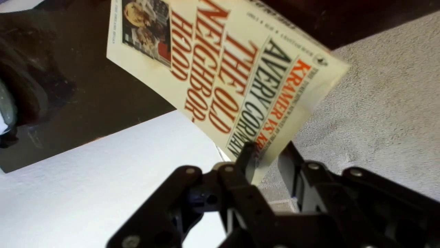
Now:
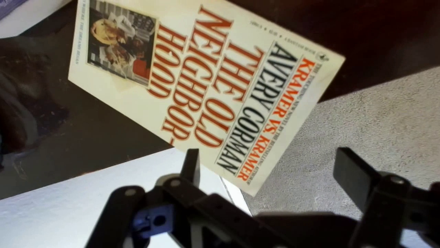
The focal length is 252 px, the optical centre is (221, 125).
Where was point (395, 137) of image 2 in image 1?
[389, 111]
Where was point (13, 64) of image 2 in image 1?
[25, 36]
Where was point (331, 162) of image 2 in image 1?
[327, 137]
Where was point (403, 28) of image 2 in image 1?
out of view
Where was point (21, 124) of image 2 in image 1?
[34, 95]
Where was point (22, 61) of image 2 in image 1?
[34, 33]
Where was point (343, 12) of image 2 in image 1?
out of view
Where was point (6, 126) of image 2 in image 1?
[19, 98]
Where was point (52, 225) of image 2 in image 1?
[63, 196]
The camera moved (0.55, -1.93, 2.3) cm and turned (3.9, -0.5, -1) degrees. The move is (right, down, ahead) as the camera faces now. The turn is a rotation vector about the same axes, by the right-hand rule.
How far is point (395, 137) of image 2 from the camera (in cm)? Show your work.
Match in image 1: (389, 111)
Lens distortion: small
With the camera's turn undone = (389, 111) rotated by (-3.9, 0.5, 1) degrees = (392, 131)
Parallax in y = 131 − 137 = -6 px, too small to triangulate
Depth by eye ≈ 83.8 cm
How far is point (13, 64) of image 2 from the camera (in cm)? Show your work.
Match in image 1: (25, 36)
Lens distortion: small
With the camera's turn undone = (25, 36) rotated by (-3.9, 0.5, 1) degrees = (34, 52)
Parallax in x = 34 − 13 = 21 px
Pixels from centre = 34 − 221 = -187 px
Depth = (focal length × move right − pixels from centre × move ahead) / parallax = (252 × 0.55 − (-187) × 2.3) / 21 = (138.6 − (-430.1)) / 21 = 568.7 / 21 = 27.1 cm
